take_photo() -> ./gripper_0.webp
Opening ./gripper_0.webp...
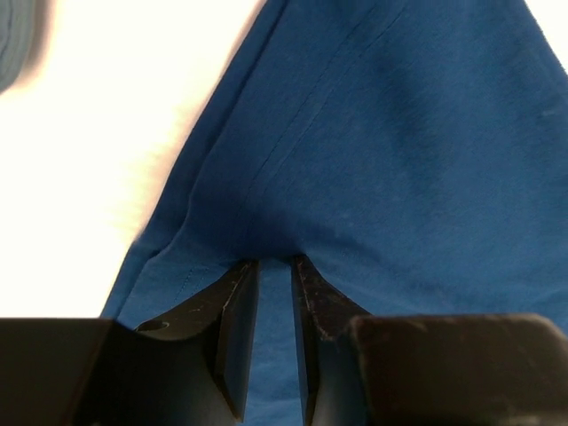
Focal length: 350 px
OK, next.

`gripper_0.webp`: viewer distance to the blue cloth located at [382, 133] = 11.9 centimeters.
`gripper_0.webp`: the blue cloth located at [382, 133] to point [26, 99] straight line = 11.1 centimeters.
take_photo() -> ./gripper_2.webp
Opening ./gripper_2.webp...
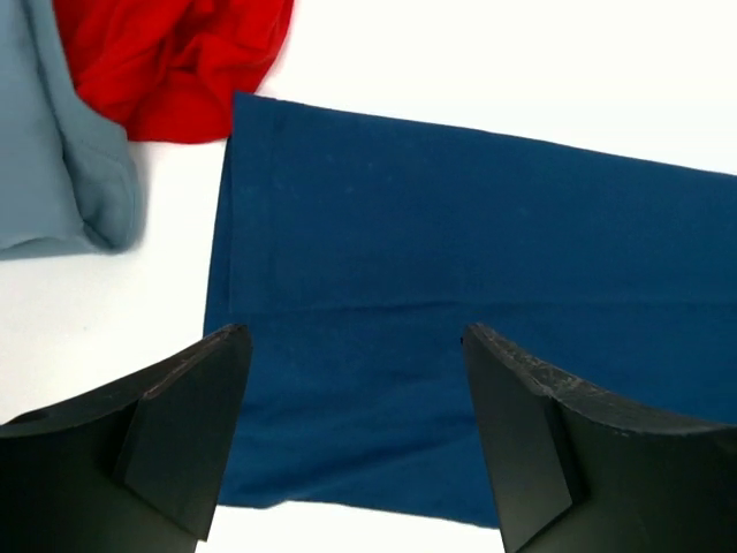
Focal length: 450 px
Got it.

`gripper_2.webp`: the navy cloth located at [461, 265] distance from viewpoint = 29.6 centimeters.
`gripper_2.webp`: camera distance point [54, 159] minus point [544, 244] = -5.1 centimeters.
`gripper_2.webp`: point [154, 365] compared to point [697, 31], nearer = Point [154, 365].
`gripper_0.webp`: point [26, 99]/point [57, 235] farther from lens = Point [57, 235].
